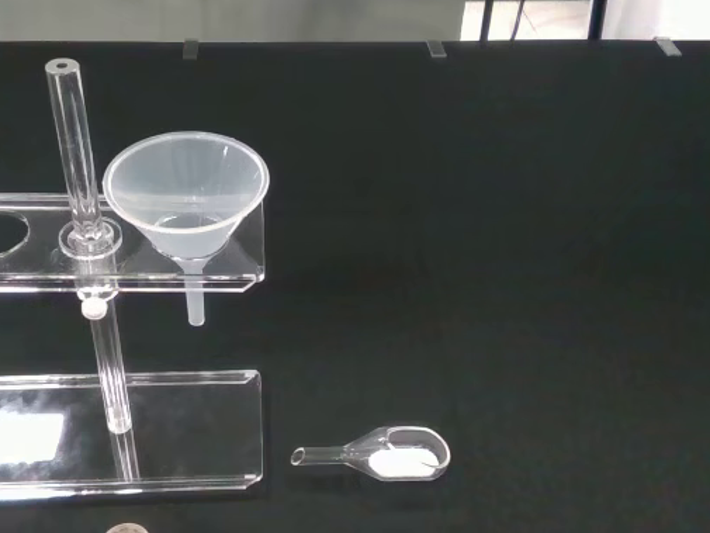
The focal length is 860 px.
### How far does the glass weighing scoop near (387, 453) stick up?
I'd say 1.5 cm.

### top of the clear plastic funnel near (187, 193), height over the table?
It reaches 21.4 cm.

